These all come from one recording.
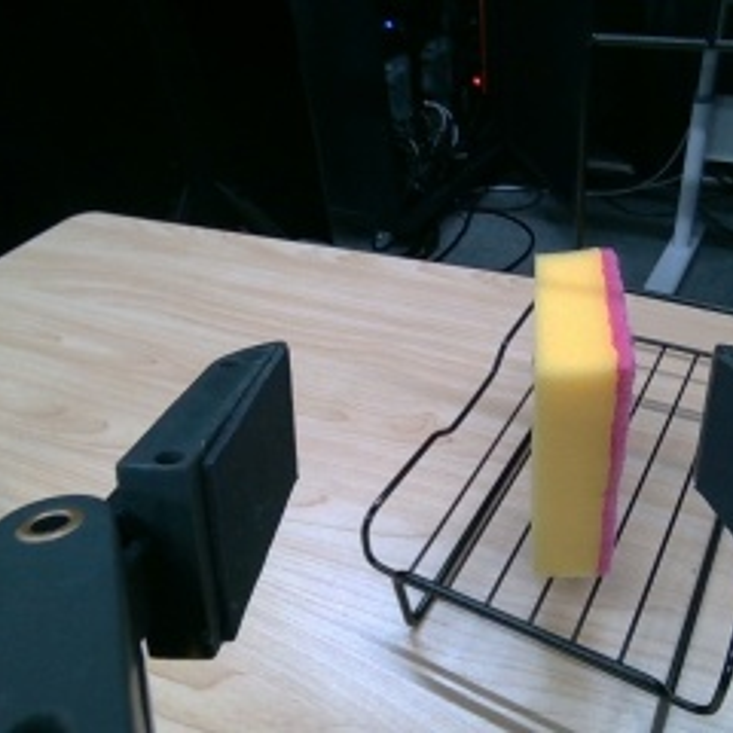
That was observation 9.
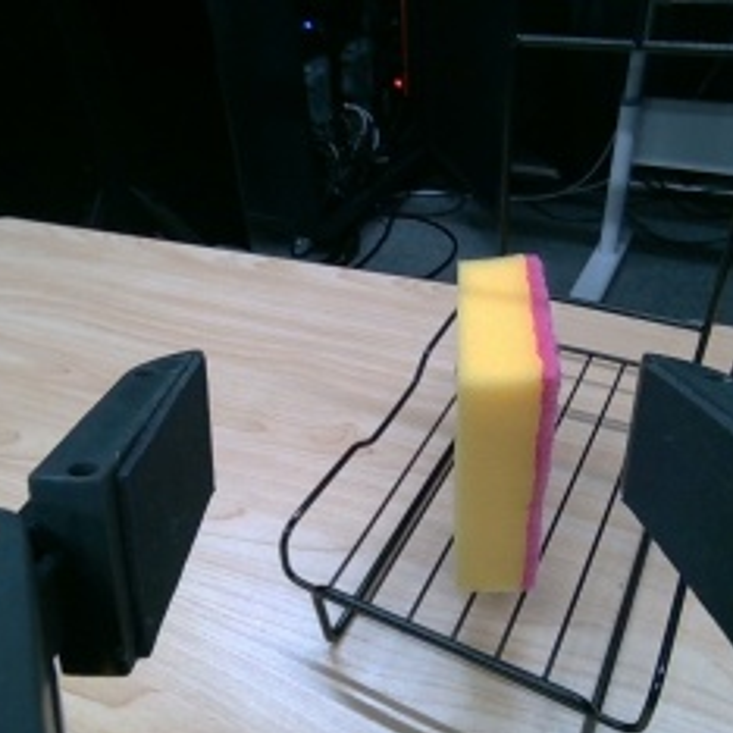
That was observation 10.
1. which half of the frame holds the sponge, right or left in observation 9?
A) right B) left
A
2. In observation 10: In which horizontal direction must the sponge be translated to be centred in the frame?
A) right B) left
B
